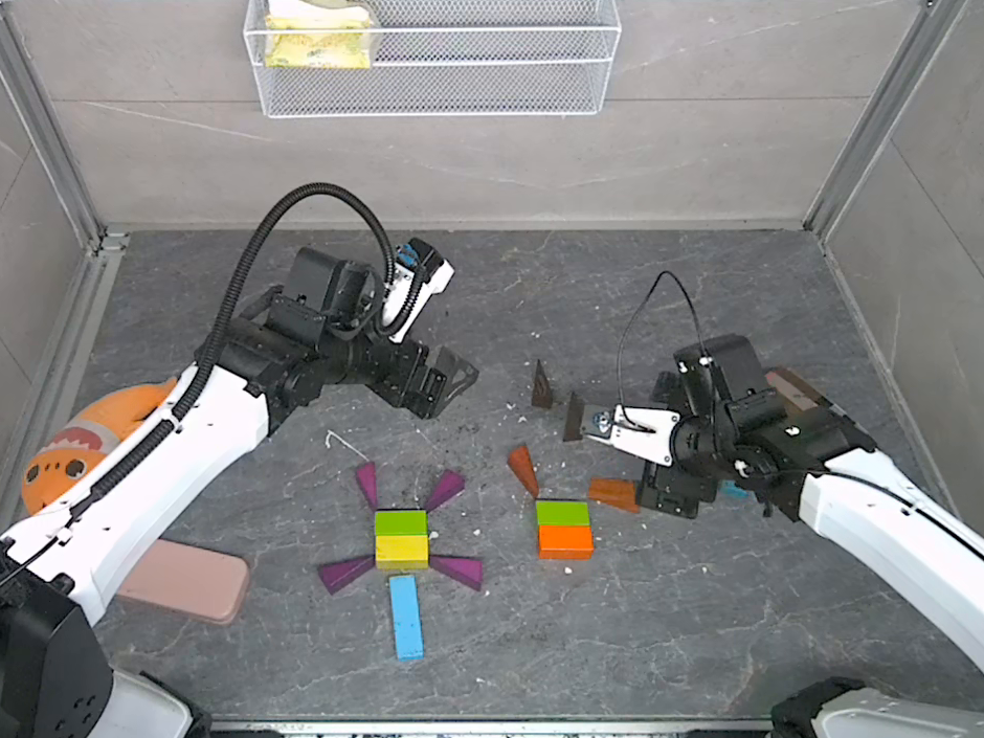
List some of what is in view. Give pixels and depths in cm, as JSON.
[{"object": "purple wedge", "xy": [335, 574], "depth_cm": 86.0}, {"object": "purple wedge", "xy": [468, 572], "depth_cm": 85.9}, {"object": "purple wedge", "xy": [450, 484], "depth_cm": 93.2}, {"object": "orange block", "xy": [571, 543], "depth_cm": 87.7}, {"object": "yellow block", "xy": [390, 553], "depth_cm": 86.4}]
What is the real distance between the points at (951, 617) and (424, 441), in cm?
60.8
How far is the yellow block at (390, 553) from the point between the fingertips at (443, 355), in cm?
24.8
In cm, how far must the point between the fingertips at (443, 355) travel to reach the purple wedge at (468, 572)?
26.0
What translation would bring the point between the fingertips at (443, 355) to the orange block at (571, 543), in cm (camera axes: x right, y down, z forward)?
15.0, 22.3, 8.5
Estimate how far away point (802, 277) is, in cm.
116.7
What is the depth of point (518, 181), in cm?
120.0
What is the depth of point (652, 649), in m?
0.829
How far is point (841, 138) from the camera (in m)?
1.145
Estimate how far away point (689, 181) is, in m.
1.197
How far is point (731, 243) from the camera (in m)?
1.216
